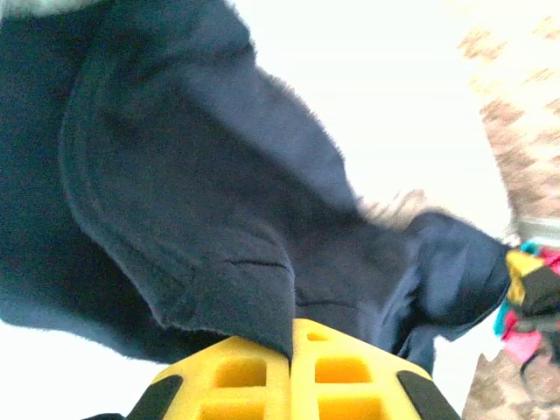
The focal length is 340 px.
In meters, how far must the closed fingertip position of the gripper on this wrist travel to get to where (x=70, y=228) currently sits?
0.139

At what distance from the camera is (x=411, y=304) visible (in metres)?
0.437

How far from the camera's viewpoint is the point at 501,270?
45.3 cm

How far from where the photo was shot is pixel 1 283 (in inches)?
6.16

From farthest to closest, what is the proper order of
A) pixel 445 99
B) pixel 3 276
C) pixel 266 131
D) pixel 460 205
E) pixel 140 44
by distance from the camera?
pixel 460 205 > pixel 445 99 > pixel 266 131 > pixel 140 44 > pixel 3 276

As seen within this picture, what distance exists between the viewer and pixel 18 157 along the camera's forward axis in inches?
6.24

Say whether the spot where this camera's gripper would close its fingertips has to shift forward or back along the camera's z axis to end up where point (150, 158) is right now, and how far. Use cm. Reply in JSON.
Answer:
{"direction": "forward", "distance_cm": 10.1}

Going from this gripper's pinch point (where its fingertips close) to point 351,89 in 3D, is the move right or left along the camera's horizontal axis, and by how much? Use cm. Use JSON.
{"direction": "right", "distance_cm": 6.1}

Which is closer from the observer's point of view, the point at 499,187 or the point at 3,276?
the point at 3,276

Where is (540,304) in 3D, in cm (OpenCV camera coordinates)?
(31.1, 11.3, 40.8)

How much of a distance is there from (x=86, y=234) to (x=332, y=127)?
8.38 inches

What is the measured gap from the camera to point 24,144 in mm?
159

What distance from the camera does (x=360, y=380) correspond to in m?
0.070

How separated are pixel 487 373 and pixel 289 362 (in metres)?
0.882

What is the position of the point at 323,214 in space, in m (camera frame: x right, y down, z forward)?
(0.036, 0.004, 0.303)

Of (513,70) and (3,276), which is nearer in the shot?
(3,276)

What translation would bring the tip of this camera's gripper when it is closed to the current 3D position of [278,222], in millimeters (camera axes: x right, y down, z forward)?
(-5, -25, 169)

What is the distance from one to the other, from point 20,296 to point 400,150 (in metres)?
0.362

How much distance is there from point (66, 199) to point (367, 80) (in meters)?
0.277

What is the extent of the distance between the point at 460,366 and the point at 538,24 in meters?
0.580

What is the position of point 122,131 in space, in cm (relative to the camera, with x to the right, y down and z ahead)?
(-8.7, -4.3, 18.3)

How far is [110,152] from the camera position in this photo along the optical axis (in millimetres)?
180

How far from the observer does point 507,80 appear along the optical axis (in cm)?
48.6

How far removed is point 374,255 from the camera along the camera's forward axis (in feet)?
1.101

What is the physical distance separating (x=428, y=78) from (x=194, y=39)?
0.315m

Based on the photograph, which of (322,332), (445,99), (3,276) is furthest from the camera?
(445,99)
